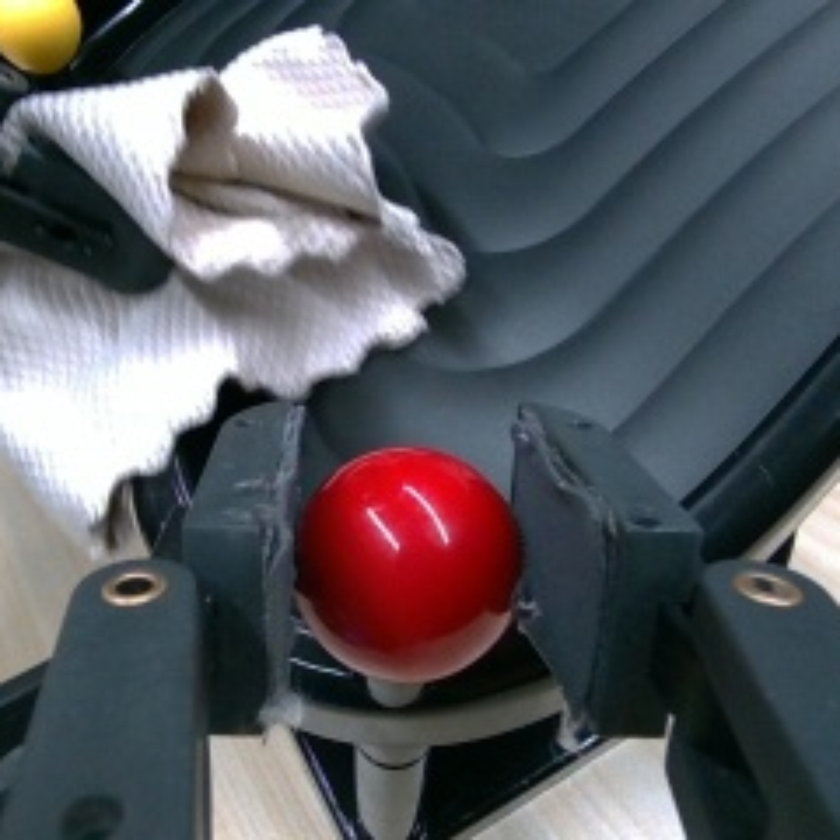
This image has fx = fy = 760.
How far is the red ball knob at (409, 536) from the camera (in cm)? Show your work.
Physical size: about 2.6 cm
Edge pixels: (409, 449), (409, 684)
Apparent size = 684 - 449 = 235 px
Distance from the camera = focal length * physical size / apparent size = 760 * 2.6 / 235 = 8.4 cm
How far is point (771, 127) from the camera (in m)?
0.142
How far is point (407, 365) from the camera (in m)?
0.156
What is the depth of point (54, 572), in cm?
26.4
